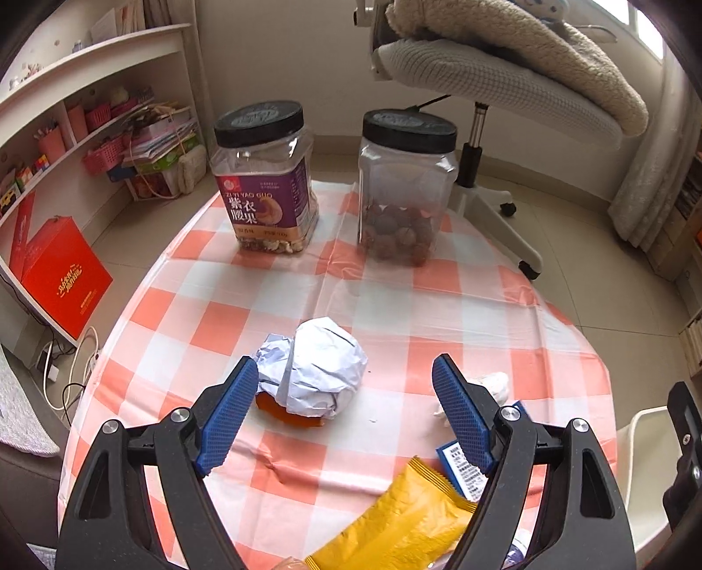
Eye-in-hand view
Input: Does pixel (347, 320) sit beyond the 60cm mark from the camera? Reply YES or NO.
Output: NO
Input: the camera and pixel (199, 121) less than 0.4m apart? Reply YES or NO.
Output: NO
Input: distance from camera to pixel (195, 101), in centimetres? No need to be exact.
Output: around 82cm
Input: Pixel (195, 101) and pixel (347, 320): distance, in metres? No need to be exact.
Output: around 1.21m
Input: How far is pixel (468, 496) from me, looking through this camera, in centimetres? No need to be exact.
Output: around 14cm
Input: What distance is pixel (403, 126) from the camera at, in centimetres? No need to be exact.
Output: around 20cm
